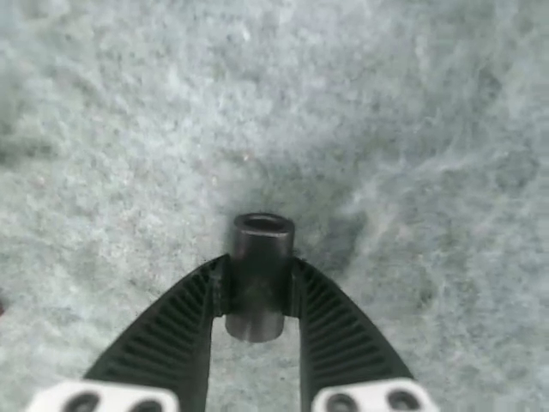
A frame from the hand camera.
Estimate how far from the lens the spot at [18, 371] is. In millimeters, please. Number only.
134
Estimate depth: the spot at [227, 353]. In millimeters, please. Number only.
135
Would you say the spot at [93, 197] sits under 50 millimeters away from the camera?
No
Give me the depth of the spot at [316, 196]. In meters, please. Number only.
0.12
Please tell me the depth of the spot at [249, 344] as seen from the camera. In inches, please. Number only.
5
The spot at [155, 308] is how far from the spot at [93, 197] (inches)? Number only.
2
